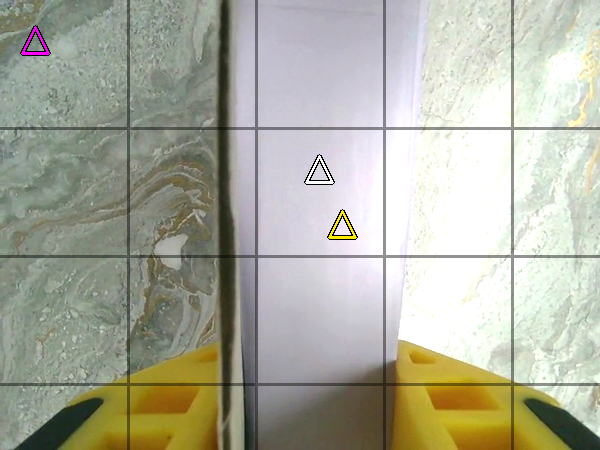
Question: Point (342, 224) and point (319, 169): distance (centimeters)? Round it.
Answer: around 1 cm

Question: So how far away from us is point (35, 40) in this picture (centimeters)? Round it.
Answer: around 20 cm

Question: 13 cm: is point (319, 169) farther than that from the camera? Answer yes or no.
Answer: no

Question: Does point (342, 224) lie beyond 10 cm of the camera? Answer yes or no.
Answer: no

